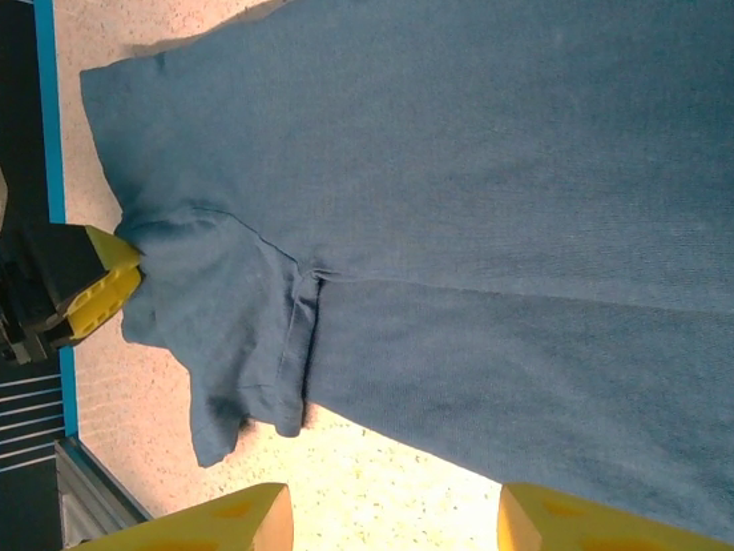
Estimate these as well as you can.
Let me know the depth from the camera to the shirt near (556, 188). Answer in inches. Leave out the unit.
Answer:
7.3
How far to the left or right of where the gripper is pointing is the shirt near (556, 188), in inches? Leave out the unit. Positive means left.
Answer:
-2.3
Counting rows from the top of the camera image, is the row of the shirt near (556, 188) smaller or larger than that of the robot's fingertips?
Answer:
smaller
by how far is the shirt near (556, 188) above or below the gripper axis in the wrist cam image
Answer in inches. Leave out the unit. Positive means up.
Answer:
1.2
